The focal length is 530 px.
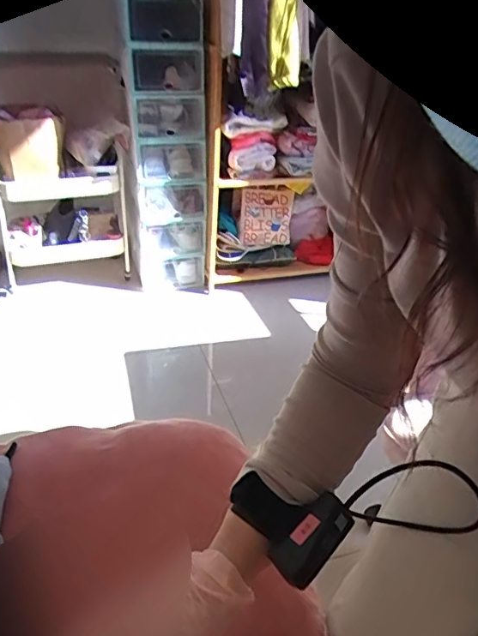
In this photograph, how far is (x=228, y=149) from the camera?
5.493 feet

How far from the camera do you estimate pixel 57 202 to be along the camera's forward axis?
1.90 metres

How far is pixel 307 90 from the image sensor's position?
164.4 cm

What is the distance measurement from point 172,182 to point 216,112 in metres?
0.28

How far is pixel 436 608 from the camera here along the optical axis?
45.8cm

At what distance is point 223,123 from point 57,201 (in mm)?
703

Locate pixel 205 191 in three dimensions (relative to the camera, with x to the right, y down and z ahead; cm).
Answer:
(-11.0, -41.5, 171.9)

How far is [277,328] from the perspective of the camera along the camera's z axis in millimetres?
1758

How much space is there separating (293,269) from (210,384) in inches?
21.39

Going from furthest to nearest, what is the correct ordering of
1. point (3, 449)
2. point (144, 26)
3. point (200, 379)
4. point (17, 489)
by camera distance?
point (200, 379), point (144, 26), point (3, 449), point (17, 489)

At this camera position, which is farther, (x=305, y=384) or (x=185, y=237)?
(x=185, y=237)

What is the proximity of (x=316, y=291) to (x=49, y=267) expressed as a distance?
0.93m

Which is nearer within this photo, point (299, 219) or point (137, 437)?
point (137, 437)

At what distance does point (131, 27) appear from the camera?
152.4cm

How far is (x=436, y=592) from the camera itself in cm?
46.3

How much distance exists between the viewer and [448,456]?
0.49 meters

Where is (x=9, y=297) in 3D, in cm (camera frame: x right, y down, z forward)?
(-77.6, -6.8, 176.3)

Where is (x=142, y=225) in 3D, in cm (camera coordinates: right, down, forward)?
(-33.1, -31.5, 178.5)

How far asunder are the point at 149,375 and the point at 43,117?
36.13 inches

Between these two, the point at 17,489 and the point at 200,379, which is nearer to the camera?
the point at 17,489

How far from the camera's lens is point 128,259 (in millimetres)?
1862

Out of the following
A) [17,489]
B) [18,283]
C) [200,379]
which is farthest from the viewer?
[200,379]

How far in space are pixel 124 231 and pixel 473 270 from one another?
1652 mm
